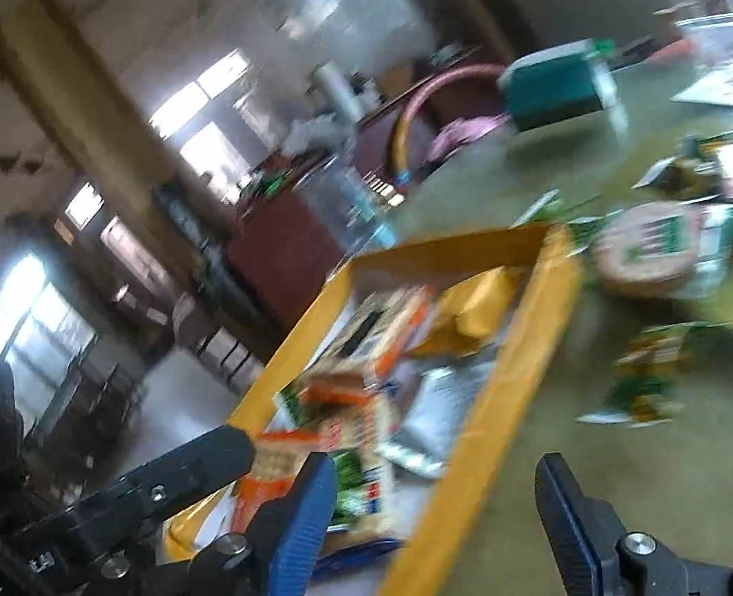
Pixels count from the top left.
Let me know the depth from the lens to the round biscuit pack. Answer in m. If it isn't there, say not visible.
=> 0.204 m.
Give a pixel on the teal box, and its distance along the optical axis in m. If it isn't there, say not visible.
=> (555, 81), 0.450 m
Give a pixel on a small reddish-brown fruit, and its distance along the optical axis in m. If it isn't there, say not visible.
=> not visible
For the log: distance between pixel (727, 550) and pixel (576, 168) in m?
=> 0.377 m.
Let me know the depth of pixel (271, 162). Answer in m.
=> 1.431 m.
